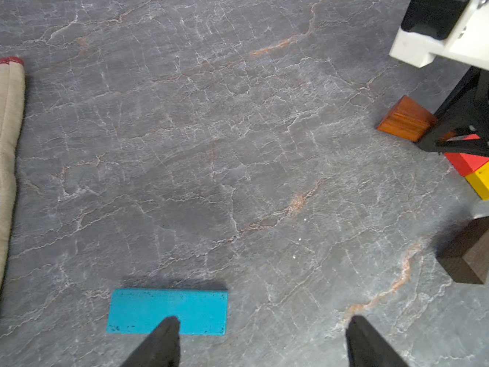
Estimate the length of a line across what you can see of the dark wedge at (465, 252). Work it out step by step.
Real span ≈ 6.1 cm
Edges: (458, 282), (475, 219)
Apparent span = sqrt((475 - 458)^2 + (282 - 219)^2) = 65 px
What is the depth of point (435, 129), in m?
0.22
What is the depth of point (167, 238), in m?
0.22
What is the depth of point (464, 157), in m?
0.25
